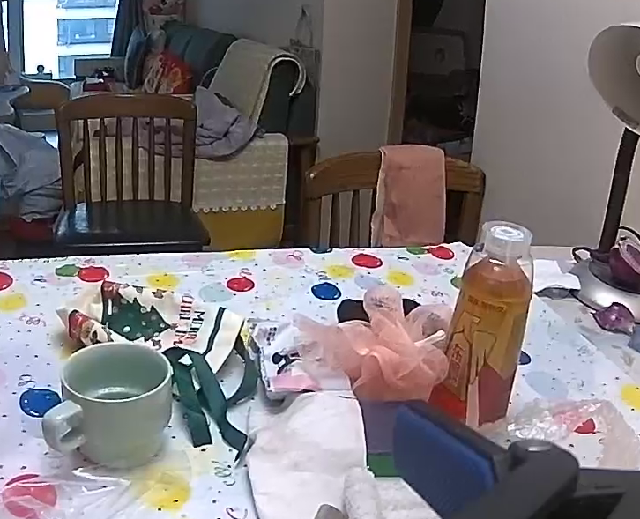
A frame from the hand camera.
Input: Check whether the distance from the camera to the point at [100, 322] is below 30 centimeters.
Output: No.
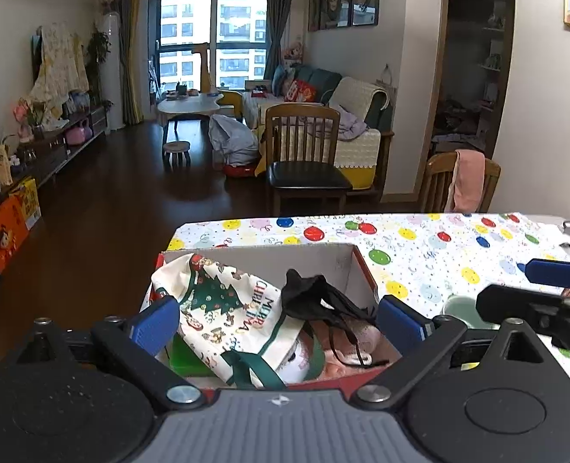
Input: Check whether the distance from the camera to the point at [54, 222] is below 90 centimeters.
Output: No.
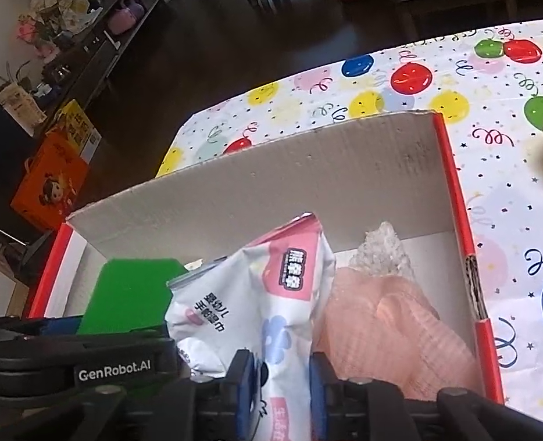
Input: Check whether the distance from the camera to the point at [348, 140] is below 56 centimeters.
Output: Yes.
